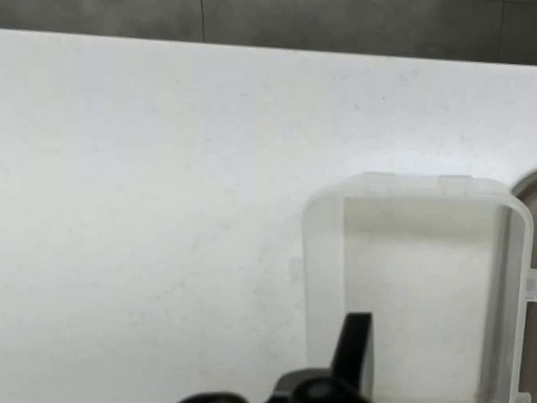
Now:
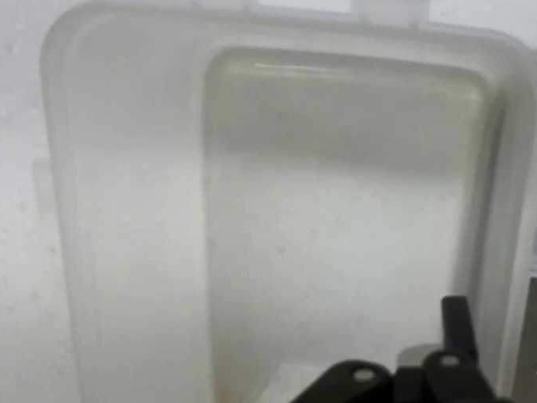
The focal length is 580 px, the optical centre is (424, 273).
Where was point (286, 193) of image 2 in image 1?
[390, 253]
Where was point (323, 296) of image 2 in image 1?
[412, 310]
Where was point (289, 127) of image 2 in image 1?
[391, 217]
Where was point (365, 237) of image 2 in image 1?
[436, 275]
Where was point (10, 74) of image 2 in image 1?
[239, 197]
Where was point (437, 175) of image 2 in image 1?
[476, 238]
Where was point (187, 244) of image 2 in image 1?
[336, 284]
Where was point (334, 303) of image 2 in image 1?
[418, 314]
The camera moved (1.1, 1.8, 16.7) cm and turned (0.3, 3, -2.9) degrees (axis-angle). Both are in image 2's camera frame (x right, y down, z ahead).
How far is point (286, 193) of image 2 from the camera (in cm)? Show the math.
Match in image 1: (390, 253)
Lens distortion: small
Without the rotation = (390, 253) rotated by (-0.3, -3, 2.9) degrees = (360, 253)
Shift in x = 360 - 286 = 74 px
Pixels from centre = 360 - 424 = -64 px
Depth = (focal length × move right - pixels from centre × move ahead) / shift = (580 × 1.1 - (-64) × 16.7) / 74 = (638 - (-1068.8)) / 74 = 1706.8 / 74 = 23.1 cm
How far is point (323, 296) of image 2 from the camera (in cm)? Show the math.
Match in image 1: (412, 310)
Lens distortion: small
Without the rotation = (412, 310) rotated by (-0.3, -3, 2.9) degrees = (380, 312)
Shift in x = 380 - 323 = 57 px
Pixels from centre = 380 - 424 = -44 px
Depth = (focal length × move right - pixels from centre × move ahead) / shift = (580 × 1.1 - (-44) × 16.7) / 57 = (638 - (-734.8)) / 57 = 1372.8 / 57 = 24.1 cm
